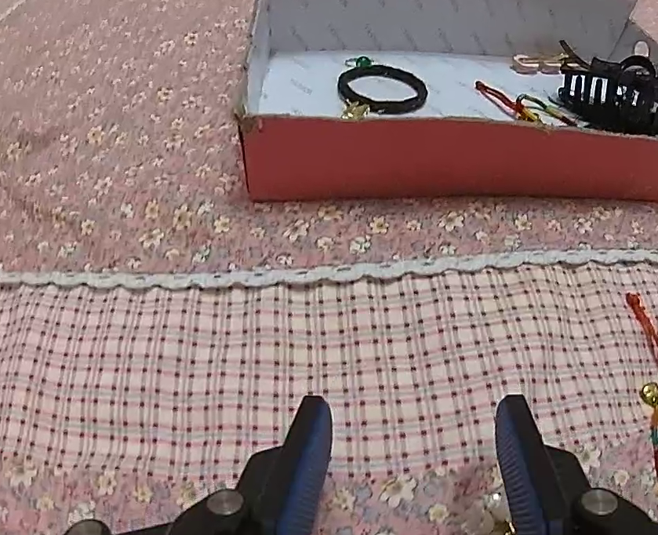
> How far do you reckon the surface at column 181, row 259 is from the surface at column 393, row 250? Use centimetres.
I get 8.9 cm.
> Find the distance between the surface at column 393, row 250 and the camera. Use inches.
Approximately 7.9 in.
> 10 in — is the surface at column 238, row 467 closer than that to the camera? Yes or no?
Yes
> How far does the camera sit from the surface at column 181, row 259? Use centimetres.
19.8 cm or so.
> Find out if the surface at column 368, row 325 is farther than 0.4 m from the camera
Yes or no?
No
